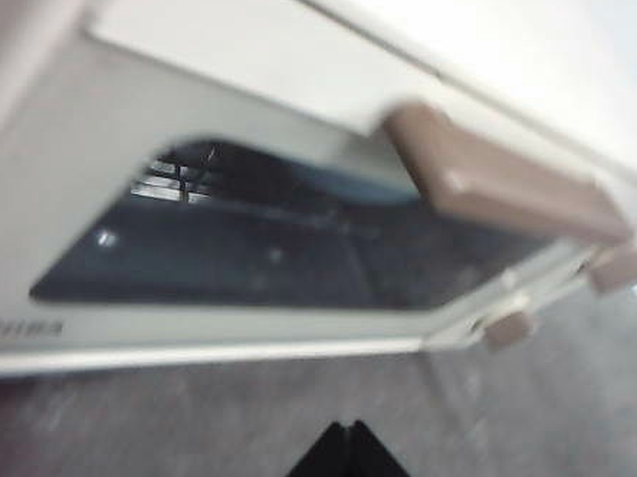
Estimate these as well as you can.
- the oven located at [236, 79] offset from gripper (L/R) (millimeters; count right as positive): -24
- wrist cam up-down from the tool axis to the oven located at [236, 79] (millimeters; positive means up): +63
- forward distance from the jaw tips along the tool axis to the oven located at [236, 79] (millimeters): 33
